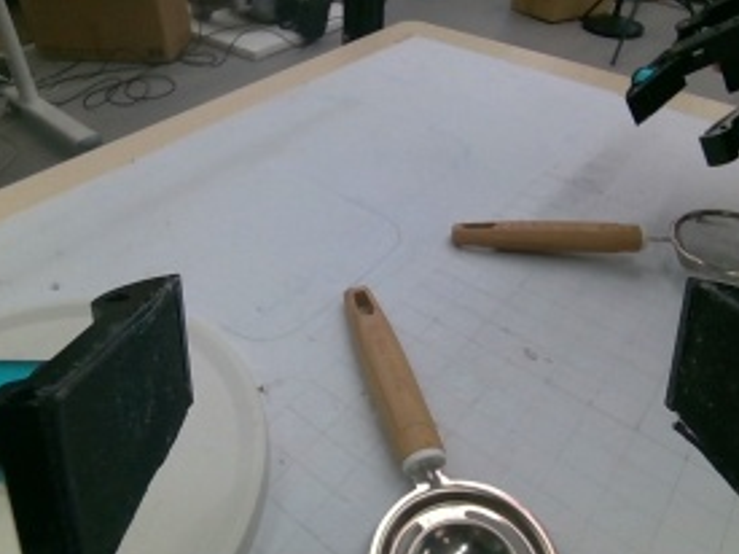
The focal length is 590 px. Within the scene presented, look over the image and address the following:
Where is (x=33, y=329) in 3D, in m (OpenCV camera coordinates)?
(-0.179, 0.028, 0.311)

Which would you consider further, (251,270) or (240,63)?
(240,63)

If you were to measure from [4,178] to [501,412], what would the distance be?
5.688 feet

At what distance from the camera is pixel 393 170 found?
1.530 ft

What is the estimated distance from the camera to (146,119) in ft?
6.259

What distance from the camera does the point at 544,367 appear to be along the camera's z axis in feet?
1.037

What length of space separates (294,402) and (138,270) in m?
0.146

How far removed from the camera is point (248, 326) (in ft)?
1.093

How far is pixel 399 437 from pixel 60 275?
0.788 ft

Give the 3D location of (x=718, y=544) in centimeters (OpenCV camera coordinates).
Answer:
(14.8, 11.4, 24.5)

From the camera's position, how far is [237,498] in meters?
0.244

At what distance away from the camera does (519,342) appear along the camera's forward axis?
329 millimetres

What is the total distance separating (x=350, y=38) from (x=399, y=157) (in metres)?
1.172

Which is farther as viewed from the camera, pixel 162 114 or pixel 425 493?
pixel 162 114

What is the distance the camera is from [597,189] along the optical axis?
0.454m

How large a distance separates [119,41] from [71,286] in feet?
7.295

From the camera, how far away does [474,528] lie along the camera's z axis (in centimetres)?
23.8

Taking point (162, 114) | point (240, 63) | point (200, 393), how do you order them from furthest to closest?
point (240, 63) > point (162, 114) > point (200, 393)

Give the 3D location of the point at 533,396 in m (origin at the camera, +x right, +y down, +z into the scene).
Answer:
(0.084, 0.062, 0.300)

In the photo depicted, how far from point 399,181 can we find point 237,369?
21.7 centimetres

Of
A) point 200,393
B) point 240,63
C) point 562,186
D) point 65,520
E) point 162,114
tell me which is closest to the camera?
point 65,520

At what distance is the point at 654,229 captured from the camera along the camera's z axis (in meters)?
0.416

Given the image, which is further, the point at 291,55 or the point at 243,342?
the point at 291,55
